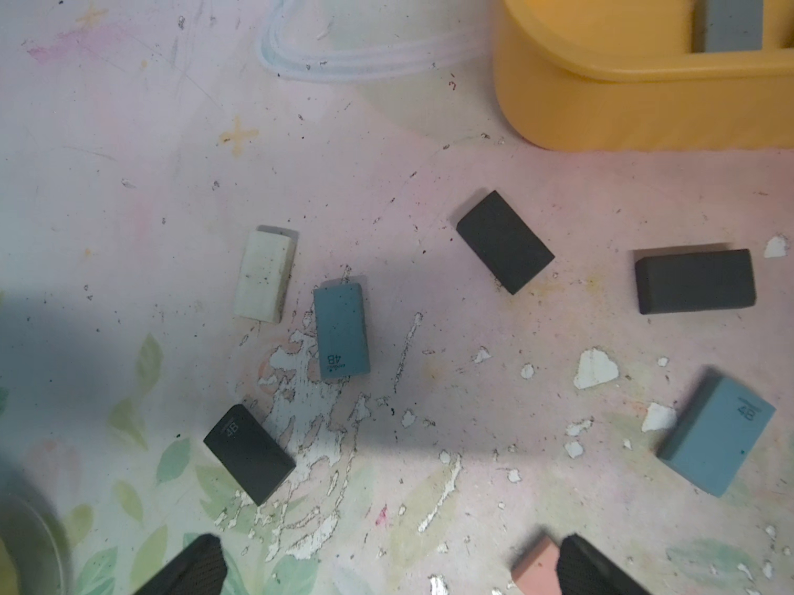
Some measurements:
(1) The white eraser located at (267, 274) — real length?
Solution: ~47 millimetres.
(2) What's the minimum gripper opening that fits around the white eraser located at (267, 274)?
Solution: ~27 millimetres.
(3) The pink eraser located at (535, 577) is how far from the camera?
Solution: ~159 millimetres.
